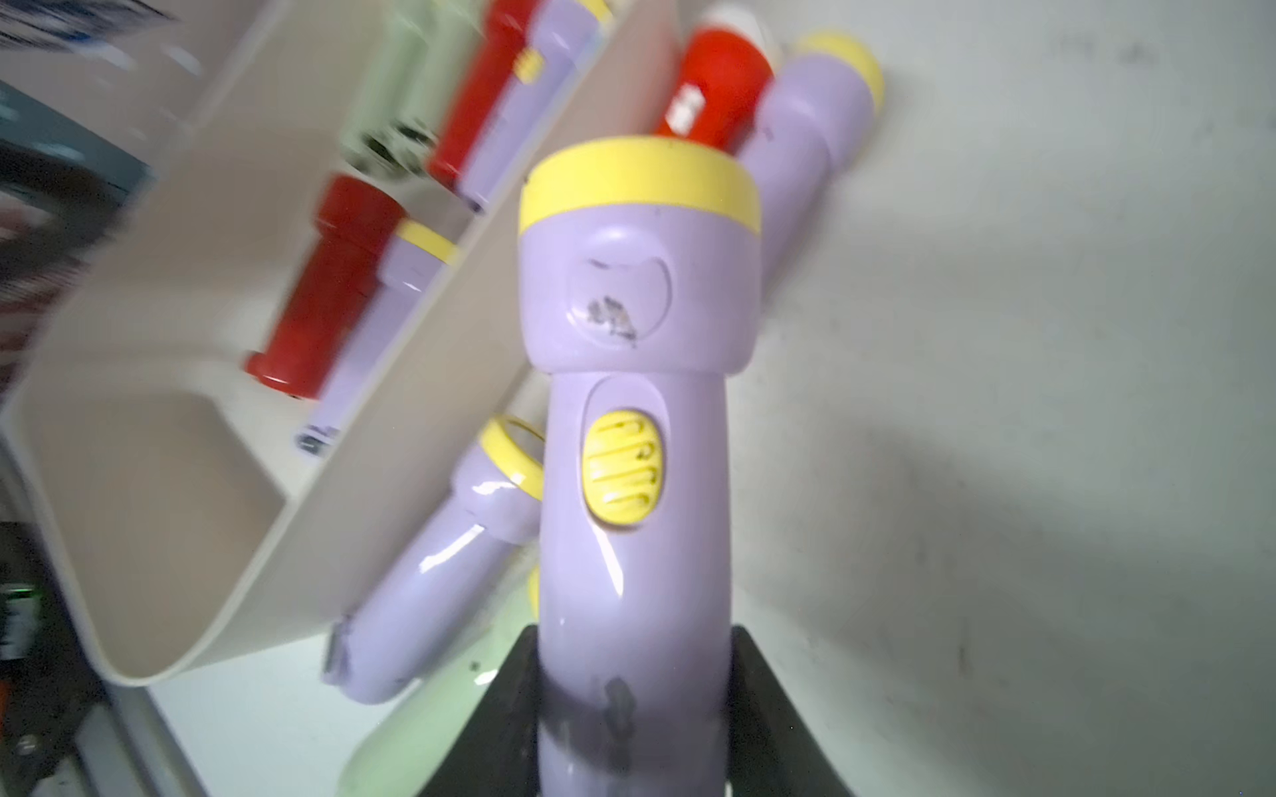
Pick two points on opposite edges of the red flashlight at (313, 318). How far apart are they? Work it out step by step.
Physical span ≈ 11.9 cm
Opposite edges: (280, 391), (375, 187)
Apparent span = sqrt((375 - 280)^2 + (391 - 187)^2) = 225 px
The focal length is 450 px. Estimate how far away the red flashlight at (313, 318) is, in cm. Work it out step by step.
Depth = focal length * physical span / apparent span = 450 * 11.9 / 225 = 23.8 cm
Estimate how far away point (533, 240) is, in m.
0.08
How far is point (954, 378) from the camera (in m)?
0.17
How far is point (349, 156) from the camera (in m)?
0.29
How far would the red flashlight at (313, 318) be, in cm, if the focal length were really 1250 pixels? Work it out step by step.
Depth = focal length * physical span / apparent span = 1250 * 11.9 / 225 = 66.1 cm
